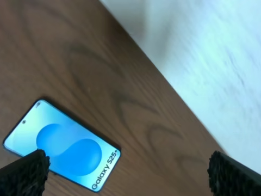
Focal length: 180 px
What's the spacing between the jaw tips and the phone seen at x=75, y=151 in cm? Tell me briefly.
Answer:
approx 18.3 cm
